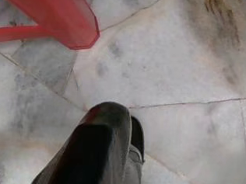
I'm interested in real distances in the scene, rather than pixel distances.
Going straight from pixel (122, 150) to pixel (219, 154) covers 0.577 meters.
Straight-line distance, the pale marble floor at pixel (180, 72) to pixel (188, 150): 0.159 meters.
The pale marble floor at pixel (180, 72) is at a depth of 0.626 meters.
